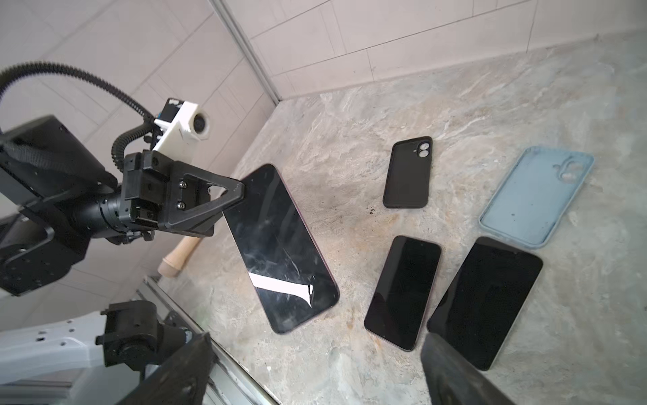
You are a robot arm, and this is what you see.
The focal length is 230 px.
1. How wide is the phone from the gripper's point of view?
6.9cm
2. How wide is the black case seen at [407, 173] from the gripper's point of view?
7.6cm
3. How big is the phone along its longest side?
13.1cm
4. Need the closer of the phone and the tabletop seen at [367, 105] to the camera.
the phone
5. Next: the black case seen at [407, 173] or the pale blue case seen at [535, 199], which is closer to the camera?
the pale blue case
